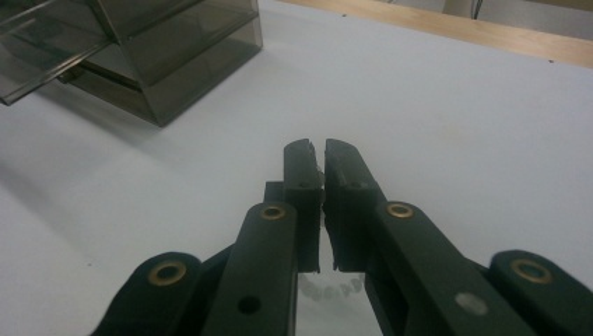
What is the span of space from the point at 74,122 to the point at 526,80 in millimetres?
368

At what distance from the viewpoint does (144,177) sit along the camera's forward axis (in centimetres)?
20.1

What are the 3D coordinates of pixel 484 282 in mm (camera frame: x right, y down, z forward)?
(33, 20, 52)

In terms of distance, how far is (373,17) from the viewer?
1.240ft

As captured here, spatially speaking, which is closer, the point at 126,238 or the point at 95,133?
the point at 126,238

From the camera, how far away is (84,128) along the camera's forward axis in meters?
0.237

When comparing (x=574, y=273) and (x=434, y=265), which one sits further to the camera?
(x=574, y=273)

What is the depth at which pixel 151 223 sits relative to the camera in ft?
0.582

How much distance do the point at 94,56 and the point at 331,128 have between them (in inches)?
6.84

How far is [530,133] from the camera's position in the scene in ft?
0.686

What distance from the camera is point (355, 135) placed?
0.711ft

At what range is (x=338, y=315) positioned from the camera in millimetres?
141

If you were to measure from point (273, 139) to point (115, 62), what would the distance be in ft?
0.377

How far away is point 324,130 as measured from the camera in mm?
221

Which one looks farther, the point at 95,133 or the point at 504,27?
the point at 504,27

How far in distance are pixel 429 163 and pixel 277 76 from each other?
0.485 feet

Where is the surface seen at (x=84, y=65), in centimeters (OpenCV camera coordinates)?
(-16.2, -7.8, 23.1)
